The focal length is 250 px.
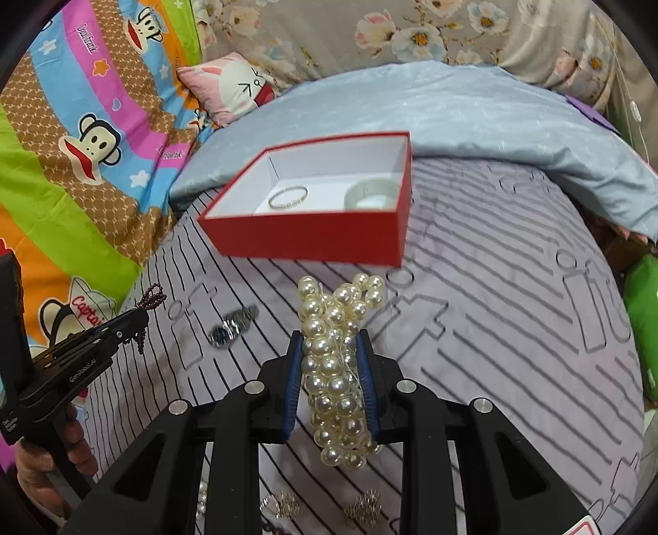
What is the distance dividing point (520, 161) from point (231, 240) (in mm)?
437

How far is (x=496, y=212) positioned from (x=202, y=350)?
0.35m

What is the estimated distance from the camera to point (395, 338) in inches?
7.48

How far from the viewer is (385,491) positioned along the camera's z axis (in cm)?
12.1

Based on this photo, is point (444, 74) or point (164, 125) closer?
point (164, 125)

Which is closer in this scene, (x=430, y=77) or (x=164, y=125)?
(x=164, y=125)

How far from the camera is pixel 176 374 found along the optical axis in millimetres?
220

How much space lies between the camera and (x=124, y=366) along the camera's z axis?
241 mm

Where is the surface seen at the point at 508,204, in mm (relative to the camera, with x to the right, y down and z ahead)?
(211, -86, 239)

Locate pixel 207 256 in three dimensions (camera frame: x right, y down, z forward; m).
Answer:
(-0.173, -0.029, 0.328)

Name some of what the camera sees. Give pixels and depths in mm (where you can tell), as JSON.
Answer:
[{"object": "watch", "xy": [232, 325], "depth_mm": 233}, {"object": "thin bangle", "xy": [288, 196]}, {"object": "pale bangle", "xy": [372, 196]}]

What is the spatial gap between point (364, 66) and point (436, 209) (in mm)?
991

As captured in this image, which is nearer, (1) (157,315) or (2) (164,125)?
(1) (157,315)

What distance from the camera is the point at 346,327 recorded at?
0.402 feet

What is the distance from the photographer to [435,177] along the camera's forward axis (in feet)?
1.01

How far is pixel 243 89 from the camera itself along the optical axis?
77.6 centimetres

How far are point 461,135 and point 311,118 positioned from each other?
35.8cm

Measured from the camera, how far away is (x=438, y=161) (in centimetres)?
33.2
